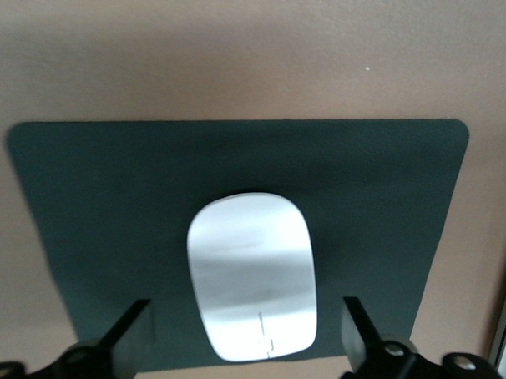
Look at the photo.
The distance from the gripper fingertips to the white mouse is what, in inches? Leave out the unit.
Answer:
0.9
